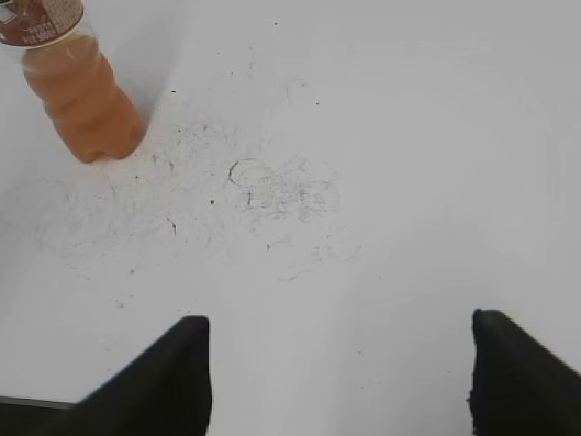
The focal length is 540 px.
Can you tell me the distance from the gripper's fingers to the bottle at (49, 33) in mm?
Answer:
Something like 323 millimetres.
